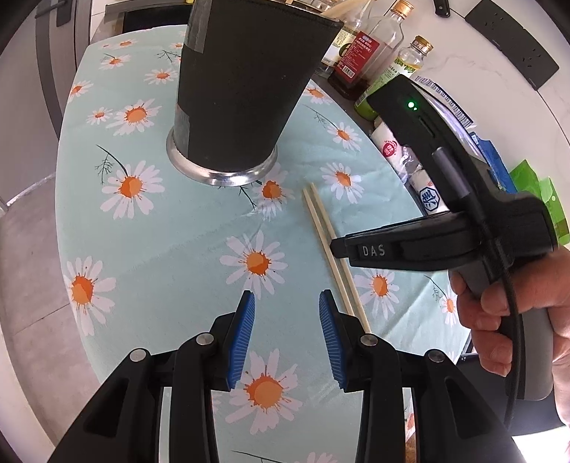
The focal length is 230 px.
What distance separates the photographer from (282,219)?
211 mm

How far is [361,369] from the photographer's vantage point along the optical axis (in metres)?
0.064

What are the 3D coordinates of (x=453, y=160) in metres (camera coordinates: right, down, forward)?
(0.072, -0.032, 0.075)

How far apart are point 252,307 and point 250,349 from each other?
61 mm

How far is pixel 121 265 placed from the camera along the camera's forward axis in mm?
140

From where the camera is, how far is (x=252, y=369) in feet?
0.478

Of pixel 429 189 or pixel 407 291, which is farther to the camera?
pixel 429 189

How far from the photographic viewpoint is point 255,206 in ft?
0.674

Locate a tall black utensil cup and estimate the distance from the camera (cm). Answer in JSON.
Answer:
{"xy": [247, 85], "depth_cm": 12.2}

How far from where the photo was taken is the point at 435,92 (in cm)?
23.5

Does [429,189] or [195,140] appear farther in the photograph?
[429,189]

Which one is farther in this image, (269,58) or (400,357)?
(269,58)

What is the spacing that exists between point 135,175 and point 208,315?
0.460 feet

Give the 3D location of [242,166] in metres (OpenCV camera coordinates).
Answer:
(-0.039, -0.060, 0.202)

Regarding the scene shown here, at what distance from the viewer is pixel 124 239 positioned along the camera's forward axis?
0.487 feet

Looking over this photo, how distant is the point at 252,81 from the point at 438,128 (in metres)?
0.109

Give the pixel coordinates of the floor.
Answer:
(25,252)

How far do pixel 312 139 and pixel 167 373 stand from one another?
291 mm

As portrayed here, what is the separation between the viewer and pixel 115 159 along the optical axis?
170 millimetres
